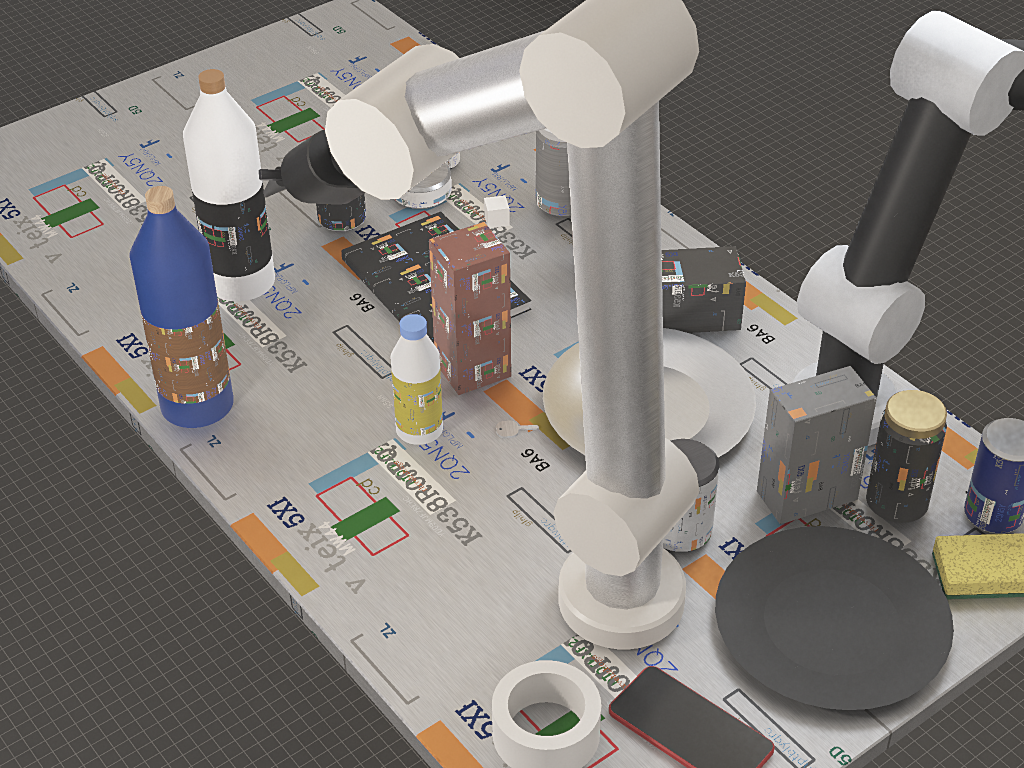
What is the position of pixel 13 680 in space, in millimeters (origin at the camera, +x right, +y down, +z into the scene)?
(-789, 469, 2715)

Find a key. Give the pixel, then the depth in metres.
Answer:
[512,429], 2.025 metres

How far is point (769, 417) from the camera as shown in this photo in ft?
6.118

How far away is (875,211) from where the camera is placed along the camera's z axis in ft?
6.097

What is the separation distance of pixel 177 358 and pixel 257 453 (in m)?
0.146

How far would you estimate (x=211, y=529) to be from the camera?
2.948 metres

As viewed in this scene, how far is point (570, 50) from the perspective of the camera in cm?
134.8

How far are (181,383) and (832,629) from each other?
2.582 feet

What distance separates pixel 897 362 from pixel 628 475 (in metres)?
1.717

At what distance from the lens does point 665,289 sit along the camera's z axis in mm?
2103

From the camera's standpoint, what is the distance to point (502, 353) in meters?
2.064

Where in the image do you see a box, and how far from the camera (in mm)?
[471, 306], 1990 mm

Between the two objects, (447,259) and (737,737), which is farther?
(447,259)

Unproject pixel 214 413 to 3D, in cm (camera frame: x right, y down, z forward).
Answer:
(-35.3, 3.5, 203.3)

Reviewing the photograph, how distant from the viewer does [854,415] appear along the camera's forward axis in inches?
72.37

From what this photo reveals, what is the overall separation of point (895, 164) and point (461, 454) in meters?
0.590

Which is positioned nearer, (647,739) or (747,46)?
(647,739)

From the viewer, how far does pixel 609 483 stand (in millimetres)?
1664

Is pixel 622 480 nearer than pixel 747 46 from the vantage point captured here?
Yes
